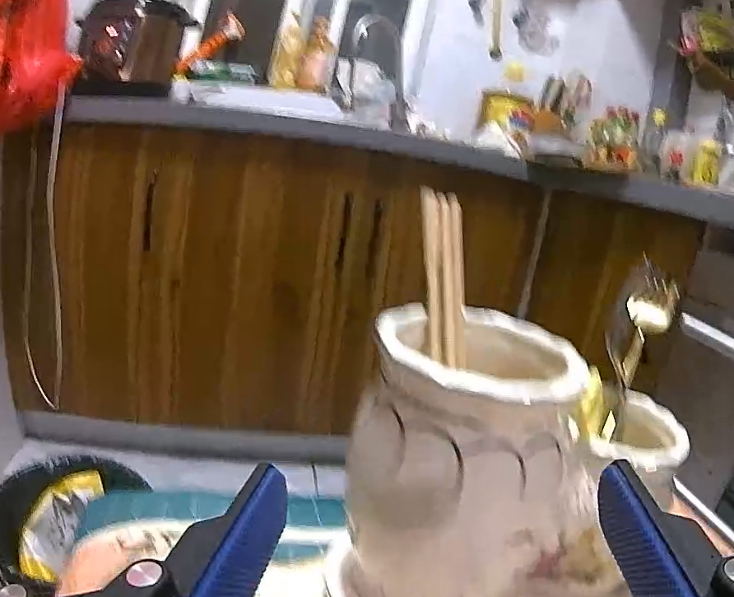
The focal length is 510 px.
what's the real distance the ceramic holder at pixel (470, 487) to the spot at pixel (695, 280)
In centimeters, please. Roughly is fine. 64 cm
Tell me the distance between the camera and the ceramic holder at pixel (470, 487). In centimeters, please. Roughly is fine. 16 cm
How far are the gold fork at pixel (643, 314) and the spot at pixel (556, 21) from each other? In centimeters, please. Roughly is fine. 162 cm
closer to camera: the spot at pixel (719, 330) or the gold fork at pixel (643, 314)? the gold fork at pixel (643, 314)
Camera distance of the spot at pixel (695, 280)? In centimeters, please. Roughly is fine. 63 cm
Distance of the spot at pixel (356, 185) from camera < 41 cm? no
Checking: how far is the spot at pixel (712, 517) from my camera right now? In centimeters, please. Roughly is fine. 48 cm
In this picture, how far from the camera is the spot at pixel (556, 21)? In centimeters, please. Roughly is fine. 147 cm
